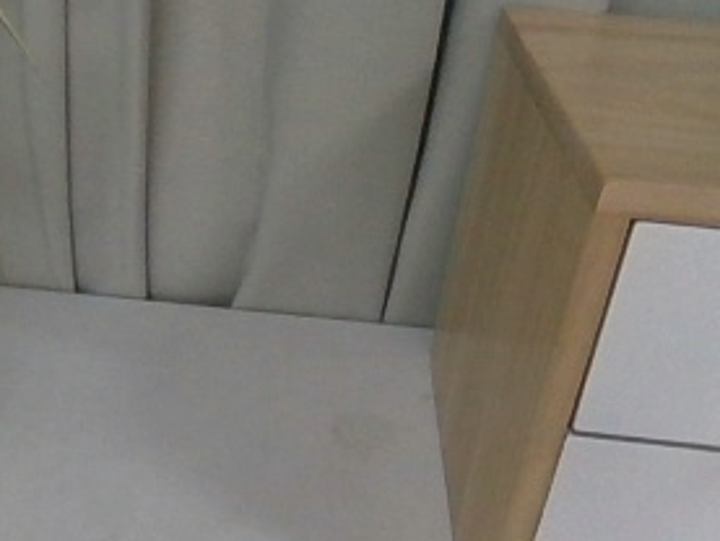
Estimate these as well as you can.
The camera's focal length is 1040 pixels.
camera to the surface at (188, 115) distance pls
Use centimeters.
Approximately 63.5 cm.

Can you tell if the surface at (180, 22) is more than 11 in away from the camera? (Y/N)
Y.

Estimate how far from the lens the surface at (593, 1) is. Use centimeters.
Approximately 59.9 cm.

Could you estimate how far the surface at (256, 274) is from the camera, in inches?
Approximately 27.0 in.

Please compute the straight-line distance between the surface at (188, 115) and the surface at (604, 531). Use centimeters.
Approximately 35.6 cm.

